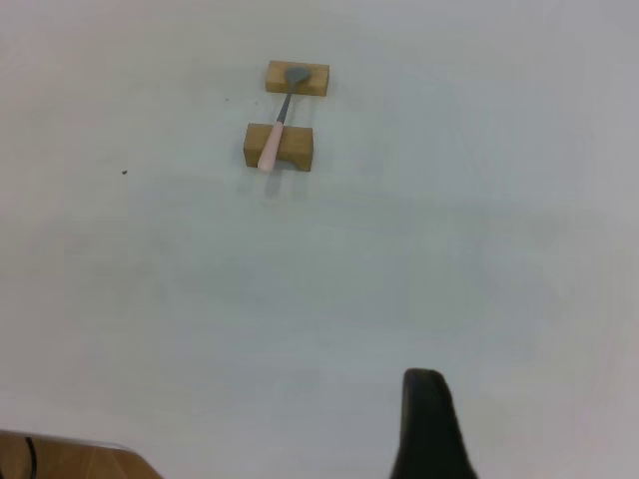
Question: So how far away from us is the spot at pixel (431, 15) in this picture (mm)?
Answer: 666 millimetres

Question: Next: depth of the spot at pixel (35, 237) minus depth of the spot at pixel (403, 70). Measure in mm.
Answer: -92 millimetres

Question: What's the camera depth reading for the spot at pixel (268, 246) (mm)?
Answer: 532 millimetres

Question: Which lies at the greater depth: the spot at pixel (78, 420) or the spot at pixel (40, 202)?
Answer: the spot at pixel (40, 202)

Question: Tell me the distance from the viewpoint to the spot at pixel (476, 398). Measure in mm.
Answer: 468 millimetres

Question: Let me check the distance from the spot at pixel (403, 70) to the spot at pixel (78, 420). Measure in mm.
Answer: 445 millimetres

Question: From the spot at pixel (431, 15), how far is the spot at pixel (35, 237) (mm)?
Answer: 463 millimetres

